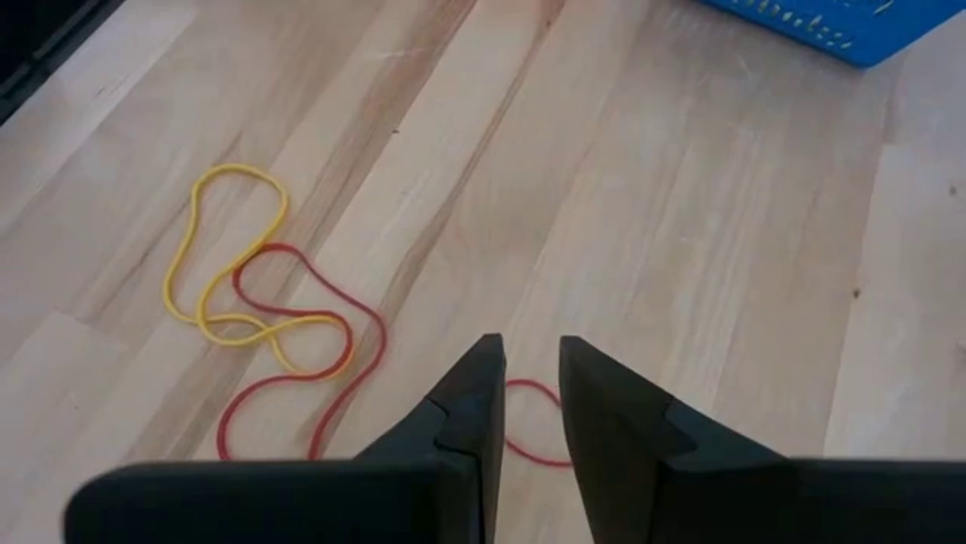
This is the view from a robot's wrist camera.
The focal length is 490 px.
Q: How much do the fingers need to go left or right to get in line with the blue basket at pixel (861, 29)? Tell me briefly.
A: About 182mm to the right, I think.
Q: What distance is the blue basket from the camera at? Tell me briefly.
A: The blue basket sits about 250mm away.
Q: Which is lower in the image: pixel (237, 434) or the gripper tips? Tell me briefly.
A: Pixel (237, 434) is lower in the image.
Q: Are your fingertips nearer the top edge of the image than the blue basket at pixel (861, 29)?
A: No.
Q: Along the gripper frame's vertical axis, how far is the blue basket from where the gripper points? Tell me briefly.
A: Just 86mm up.
